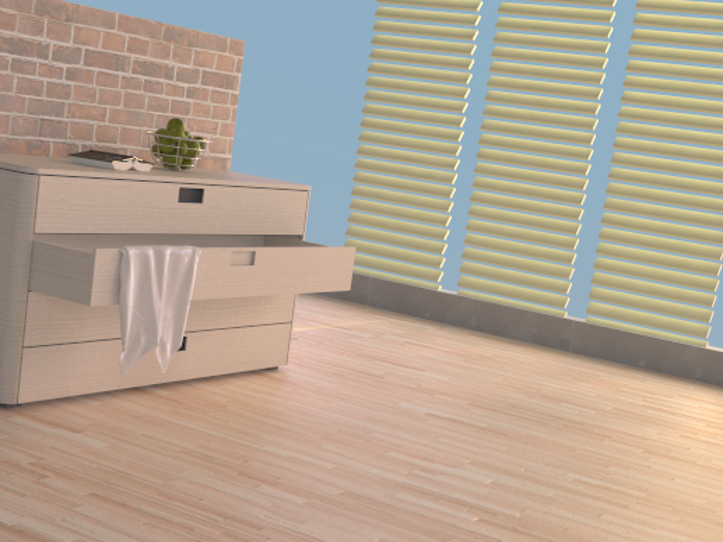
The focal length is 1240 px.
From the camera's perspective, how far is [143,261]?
123 inches

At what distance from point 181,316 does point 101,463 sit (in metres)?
0.57

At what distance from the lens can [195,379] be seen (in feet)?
12.4

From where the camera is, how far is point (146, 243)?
3.64m

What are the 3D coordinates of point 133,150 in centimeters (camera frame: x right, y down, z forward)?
(-72, -38, 398)

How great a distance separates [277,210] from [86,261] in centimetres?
99

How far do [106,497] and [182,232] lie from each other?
1.14m

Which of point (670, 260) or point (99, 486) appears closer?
point (99, 486)

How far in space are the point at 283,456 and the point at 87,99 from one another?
1.37m

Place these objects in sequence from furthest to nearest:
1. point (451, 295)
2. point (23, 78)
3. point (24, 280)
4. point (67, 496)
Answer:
point (451, 295) → point (23, 78) → point (24, 280) → point (67, 496)

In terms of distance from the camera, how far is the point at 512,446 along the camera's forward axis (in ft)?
11.3

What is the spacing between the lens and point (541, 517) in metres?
2.81

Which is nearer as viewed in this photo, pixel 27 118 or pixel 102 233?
pixel 102 233

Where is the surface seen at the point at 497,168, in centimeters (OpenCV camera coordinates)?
(60, -46, 551)

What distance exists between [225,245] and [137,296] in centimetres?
84

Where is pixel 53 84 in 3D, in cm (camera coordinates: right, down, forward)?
(-89, -54, 367)

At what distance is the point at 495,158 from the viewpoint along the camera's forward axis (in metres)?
5.49

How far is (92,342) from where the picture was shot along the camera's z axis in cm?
333

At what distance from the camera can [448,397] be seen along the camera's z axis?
401 centimetres

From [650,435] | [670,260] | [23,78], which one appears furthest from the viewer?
[670,260]

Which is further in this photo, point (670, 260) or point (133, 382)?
point (670, 260)

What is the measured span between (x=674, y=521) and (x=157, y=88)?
2.14m

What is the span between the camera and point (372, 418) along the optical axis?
3578 millimetres
